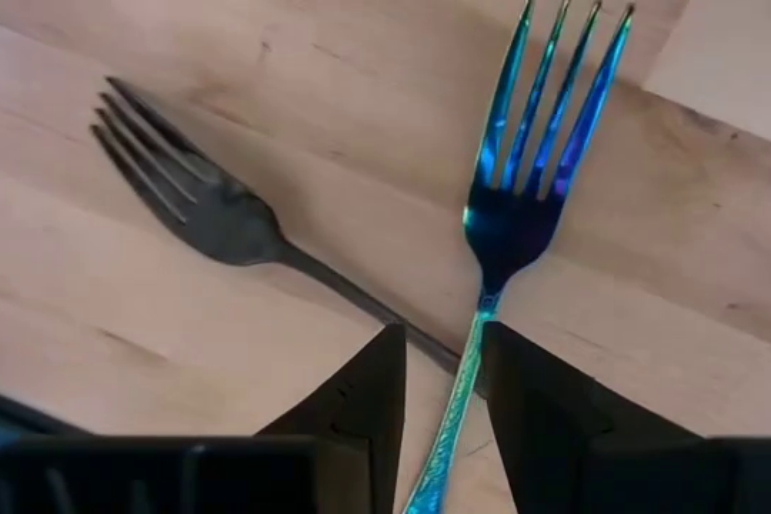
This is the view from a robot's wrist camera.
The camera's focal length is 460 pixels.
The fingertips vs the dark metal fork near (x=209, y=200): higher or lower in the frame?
Lower
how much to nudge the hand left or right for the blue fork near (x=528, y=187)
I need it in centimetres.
2cm right
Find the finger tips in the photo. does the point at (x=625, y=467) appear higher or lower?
Lower
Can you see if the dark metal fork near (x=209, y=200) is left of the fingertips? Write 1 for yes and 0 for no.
1
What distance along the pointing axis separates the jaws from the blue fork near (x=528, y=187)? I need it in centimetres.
About 2cm
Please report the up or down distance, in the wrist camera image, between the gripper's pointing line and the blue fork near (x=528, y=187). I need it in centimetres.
3cm up
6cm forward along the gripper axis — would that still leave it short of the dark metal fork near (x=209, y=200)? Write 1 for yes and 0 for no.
0
